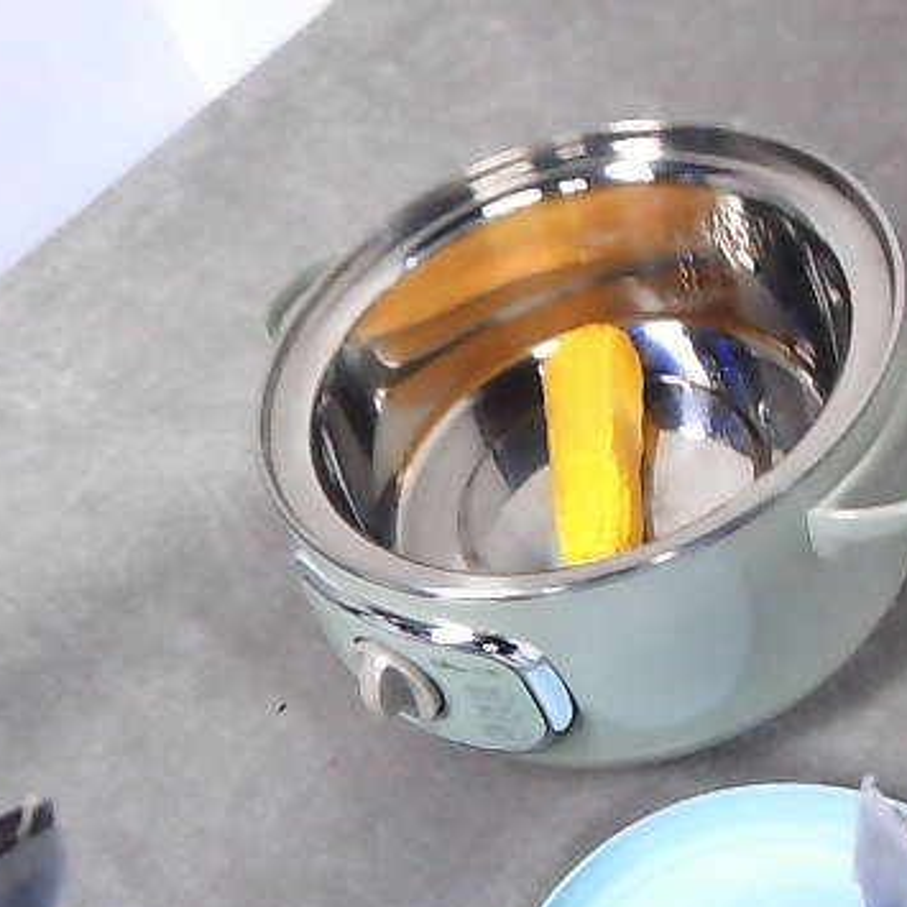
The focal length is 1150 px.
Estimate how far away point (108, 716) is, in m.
0.564
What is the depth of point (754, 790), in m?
0.410
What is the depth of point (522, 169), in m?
0.471
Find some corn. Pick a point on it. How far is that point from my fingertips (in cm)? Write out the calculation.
Where the fingertips would meet: at (469, 831), depth ≈ 13.4 cm
Corn: at (594, 369), depth ≈ 46.9 cm
Ahead = object depth - fingertip depth = 46.9 - 13.4 = 33.5 cm
Right of the fingertips ≈ 5.1 cm
Down from the fingertips ≈ -12.4 cm
Straight-line distance = √(ahead² + right² + down²) = √(33.5² + 5.1² + (-12.4)²) = 36.1 cm
